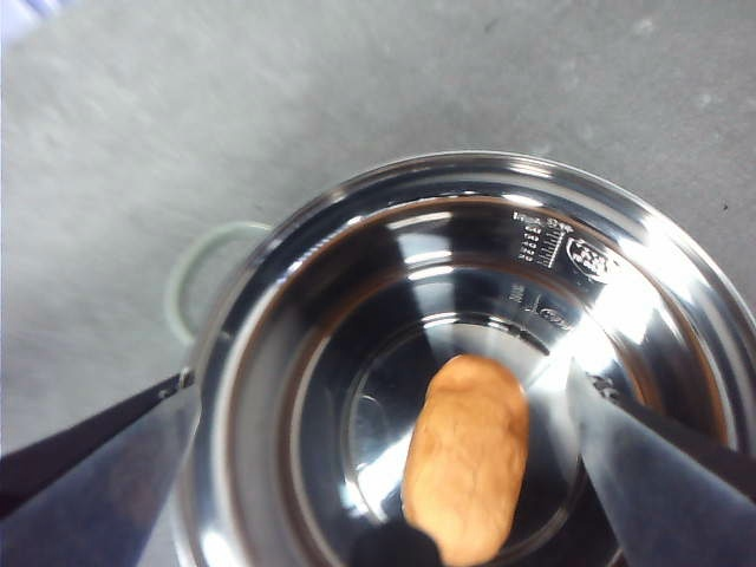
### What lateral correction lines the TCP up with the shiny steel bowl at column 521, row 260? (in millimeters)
72 millimeters right

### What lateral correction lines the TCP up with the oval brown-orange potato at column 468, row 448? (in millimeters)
36 millimeters right

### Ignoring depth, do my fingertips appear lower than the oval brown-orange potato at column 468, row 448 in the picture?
no

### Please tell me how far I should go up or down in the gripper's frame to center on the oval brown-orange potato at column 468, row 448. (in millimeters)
80 millimeters down

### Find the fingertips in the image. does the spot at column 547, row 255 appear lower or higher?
higher

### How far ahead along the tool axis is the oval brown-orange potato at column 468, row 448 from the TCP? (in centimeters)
8 centimeters

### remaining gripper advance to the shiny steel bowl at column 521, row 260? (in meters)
0.15 meters

